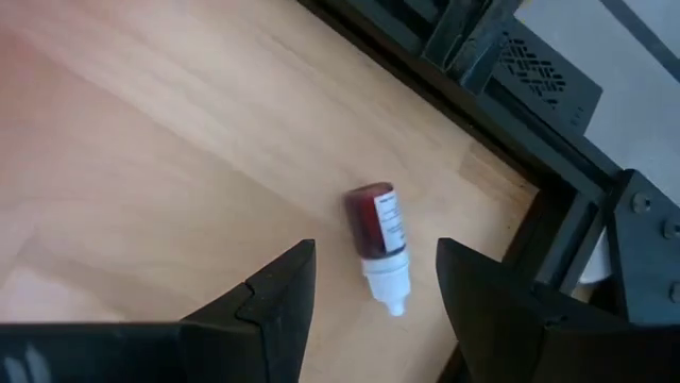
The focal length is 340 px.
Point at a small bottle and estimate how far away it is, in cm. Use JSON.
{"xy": [372, 205], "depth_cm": 11.6}
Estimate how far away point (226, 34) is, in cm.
11.6
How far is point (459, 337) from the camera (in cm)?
9.1
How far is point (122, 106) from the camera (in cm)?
10.9
